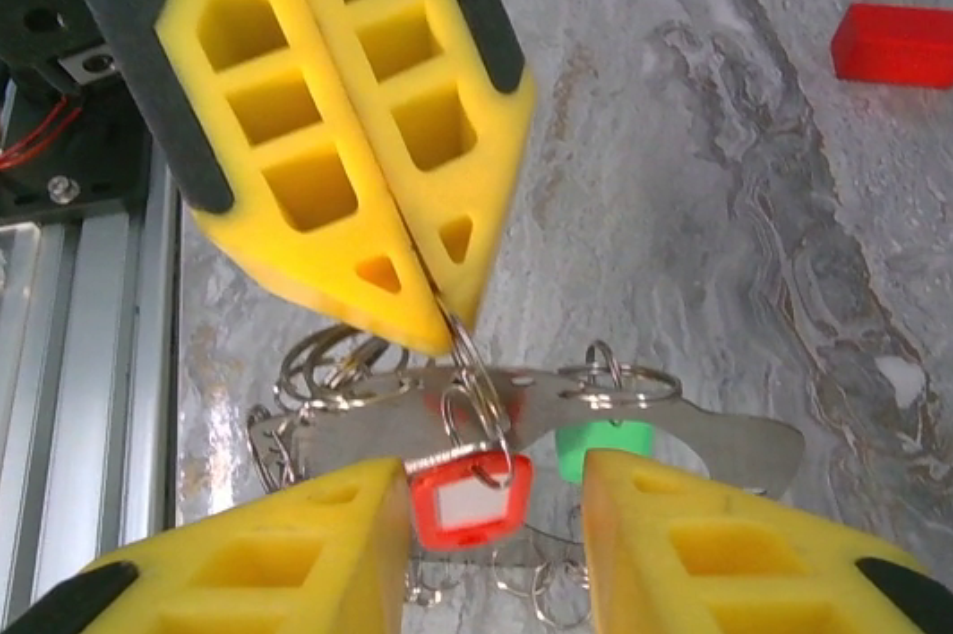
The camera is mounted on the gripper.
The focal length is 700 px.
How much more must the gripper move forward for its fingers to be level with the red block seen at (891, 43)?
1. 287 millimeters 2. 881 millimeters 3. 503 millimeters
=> 1
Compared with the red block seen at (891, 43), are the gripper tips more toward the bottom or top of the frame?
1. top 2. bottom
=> 2
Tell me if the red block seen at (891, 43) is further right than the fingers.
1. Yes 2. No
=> 1
